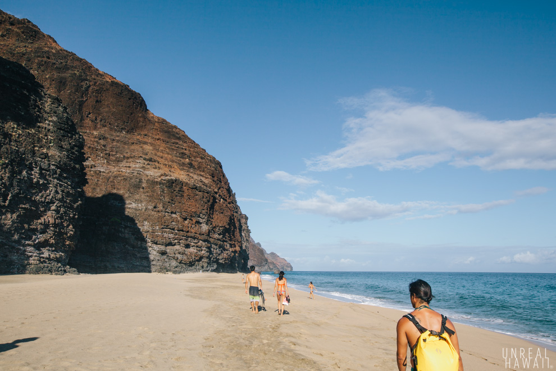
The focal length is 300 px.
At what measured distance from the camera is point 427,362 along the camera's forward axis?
2.50m

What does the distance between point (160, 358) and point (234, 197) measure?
60.8 m

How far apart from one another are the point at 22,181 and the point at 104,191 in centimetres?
1730

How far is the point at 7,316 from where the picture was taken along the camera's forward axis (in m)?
6.88

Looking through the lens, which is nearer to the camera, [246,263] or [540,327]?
[540,327]

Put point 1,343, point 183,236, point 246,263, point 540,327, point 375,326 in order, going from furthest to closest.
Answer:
point 246,263 → point 183,236 → point 540,327 → point 375,326 → point 1,343

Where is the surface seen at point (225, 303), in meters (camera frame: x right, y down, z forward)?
(-2.29, 5.16, 12.88)

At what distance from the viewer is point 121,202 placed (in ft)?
111

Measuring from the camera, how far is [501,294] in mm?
35156

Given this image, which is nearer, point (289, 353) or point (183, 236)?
point (289, 353)

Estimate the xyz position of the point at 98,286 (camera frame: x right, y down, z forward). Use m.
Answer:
(-8.38, 4.71, 13.80)

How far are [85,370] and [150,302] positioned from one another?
722cm

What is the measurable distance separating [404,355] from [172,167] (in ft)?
132

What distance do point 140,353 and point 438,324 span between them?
493 centimetres

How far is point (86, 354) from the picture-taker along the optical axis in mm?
4898

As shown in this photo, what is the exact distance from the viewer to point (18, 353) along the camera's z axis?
4648 mm

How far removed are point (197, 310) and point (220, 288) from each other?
10.1m

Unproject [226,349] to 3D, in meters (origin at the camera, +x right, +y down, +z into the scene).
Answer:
(-1.06, 3.34, 6.03)

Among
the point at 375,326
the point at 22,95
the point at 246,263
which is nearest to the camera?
the point at 375,326

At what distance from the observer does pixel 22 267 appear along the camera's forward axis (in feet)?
55.6

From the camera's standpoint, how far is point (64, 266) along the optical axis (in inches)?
765

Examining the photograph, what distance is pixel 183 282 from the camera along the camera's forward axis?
21.8 metres

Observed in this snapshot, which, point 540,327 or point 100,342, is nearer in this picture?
point 100,342
